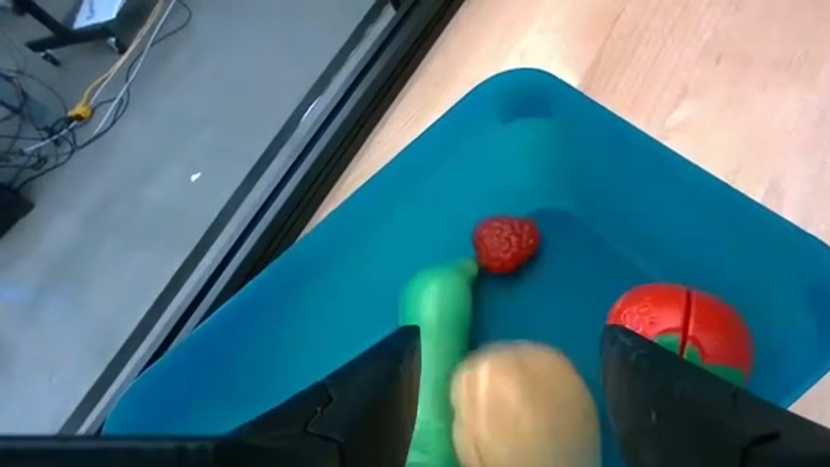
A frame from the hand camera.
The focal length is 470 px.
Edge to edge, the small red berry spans 25 millimeters.
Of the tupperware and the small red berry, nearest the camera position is the tupperware.
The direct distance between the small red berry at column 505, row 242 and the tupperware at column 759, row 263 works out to 90 millimeters.
